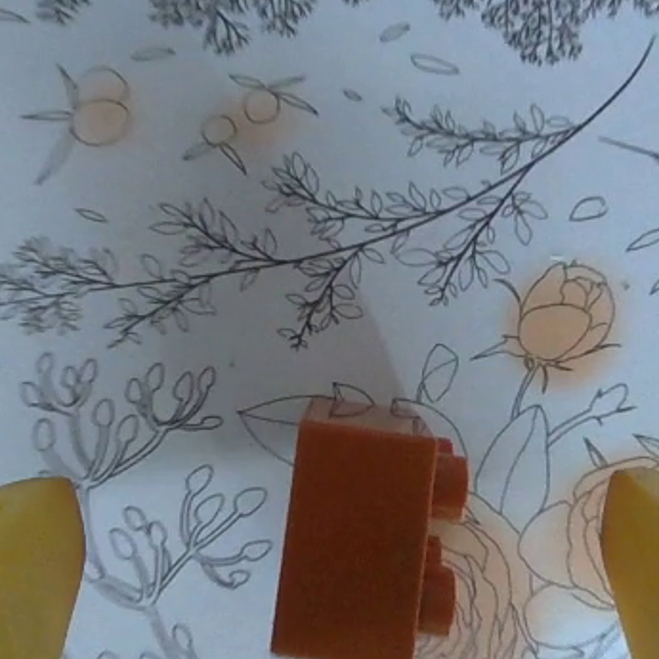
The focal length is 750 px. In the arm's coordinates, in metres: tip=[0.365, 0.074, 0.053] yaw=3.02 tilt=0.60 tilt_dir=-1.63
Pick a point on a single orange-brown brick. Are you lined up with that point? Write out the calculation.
Single orange-brown brick: at (358, 533)
Spot straight below the gripper: (345, 500)
Gap right in the picture ≈ 0.002 m
Gap up in the picture ≈ -0.005 m
Picture right, in the arm's axes = (cos(yaw), sin(yaw)) = (cos(3.02), sin(3.02)) = (-0.993, 0.121)
Picture up, in the arm's axes = (-sin(yaw), cos(yaw)) = (-0.121, -0.993)
Move = gap right × picture right + gap up × picture up = 0.002 × (-0.993, 0.121) + (-0.005) × (-0.121, -0.993) = (-0.001, 0.005) m
Goal = tip + move = (0.365, 0.074) + (-0.001, 0.005) = (0.364, 0.079) m
Length of the move = √((-0.001)² + 0.005²) = 0.005 m
Lined up (within 0.02 m)? 0.005 < 0.02, so yes
